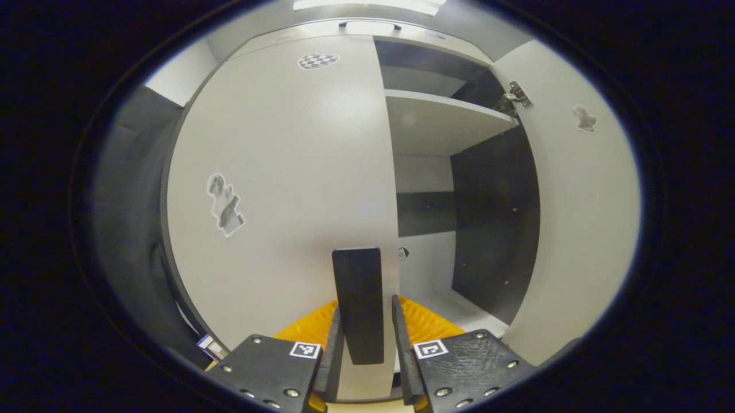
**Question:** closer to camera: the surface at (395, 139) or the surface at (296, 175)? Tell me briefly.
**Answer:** Going with the surface at (296, 175).

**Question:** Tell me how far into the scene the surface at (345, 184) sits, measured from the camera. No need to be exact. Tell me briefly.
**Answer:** It's 14 cm away.

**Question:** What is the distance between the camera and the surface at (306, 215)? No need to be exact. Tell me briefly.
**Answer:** 14 cm, roughly.

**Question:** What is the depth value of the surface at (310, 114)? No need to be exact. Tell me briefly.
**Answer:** I'd estimate 14 cm.

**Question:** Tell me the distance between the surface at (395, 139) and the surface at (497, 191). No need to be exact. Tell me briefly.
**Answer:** It comes to 23 cm.

